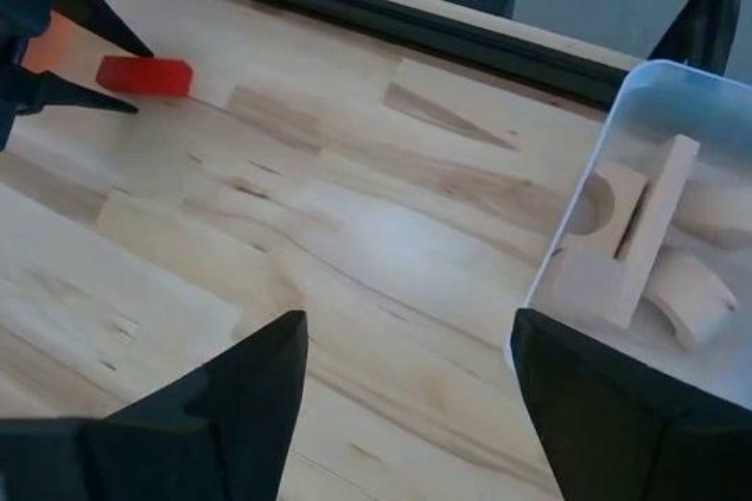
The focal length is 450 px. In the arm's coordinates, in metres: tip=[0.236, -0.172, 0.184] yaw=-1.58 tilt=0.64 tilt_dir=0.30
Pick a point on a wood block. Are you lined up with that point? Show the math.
Wood block: at (735, 216)
Going straight down, the gripper lands at: (451, 355)
Error right in the image: about 0.163 m
Error up in the image: about 0.076 m
Image right, in the arm's axes = (cos(yaw), sin(yaw)) = (cos(-1.58), sin(-1.58)) = (-0.009, -1.000)
Image up, in the arm's axes = (-sin(yaw), cos(yaw)) = (1.000, -0.009)
Move = error right * image right + error up * image up = 0.163 * (-0.009, -1.000) + 0.076 * (1.000, -0.009) = (0.075, -0.164) m
Goal = tip + move = (0.236, -0.172) + (0.075, -0.164) = (0.311, -0.336) m
Length of the move = sqrt(0.075^2 + (-0.164)^2) = 0.180 m
Lined up (within 0.02 m)? 0.180 >= 0.02, so no
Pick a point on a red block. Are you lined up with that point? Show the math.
Red block: at (132, 75)
Going straight down, the gripper lands at: (451, 355)
Error right in the image: about -0.244 m
Error up in the image: about 0.221 m
Image right, in the arm's axes = (cos(yaw), sin(yaw)) = (cos(-1.58), sin(-1.58)) = (-0.009, -1.000)
Image up, in the arm's axes = (-sin(yaw), cos(yaw)) = (1.000, -0.009)
Move = error right * image right + error up * image up = -0.244 * (-0.009, -1.000) + 0.221 * (1.000, -0.009) = (0.223, 0.242) m
Goal = tip + move = (0.236, -0.172) + (0.223, 0.242) = (0.459, 0.070) m
Length of the move = sqrt(0.223^2 + 0.242^2) = 0.329 m
Lined up (within 0.02 m)? 0.329 >= 0.02, so no
